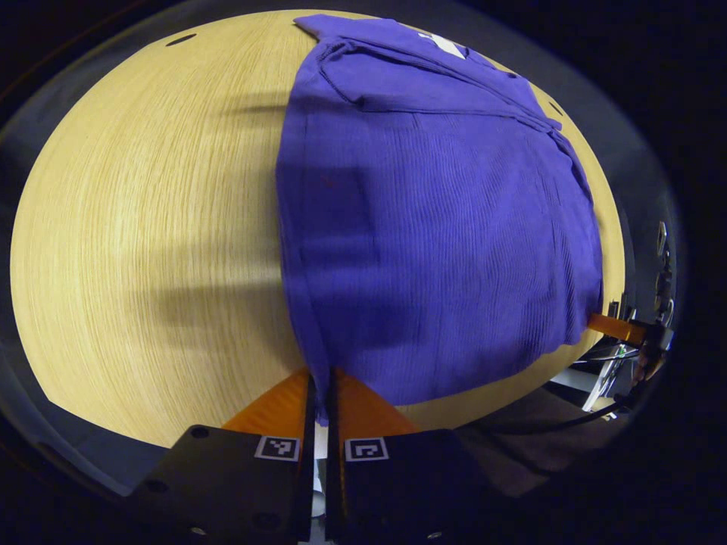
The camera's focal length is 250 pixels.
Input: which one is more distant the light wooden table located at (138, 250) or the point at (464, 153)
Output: The point at (464, 153).
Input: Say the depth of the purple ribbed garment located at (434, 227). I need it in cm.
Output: 15.9 centimetres.
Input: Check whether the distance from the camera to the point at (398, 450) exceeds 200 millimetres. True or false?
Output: False.
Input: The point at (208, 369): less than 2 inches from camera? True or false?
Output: False.
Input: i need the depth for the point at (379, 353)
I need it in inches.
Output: 6.0 inches.
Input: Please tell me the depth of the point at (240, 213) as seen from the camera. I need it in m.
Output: 0.132 metres.
